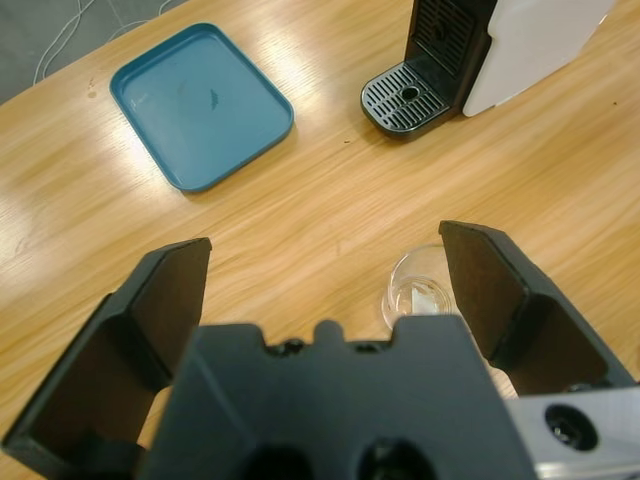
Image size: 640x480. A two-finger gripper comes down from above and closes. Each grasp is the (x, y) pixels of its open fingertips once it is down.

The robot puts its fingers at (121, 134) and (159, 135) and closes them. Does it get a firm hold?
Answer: No

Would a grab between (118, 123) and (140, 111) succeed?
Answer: Yes

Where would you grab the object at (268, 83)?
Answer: [[244, 74], [262, 63]]

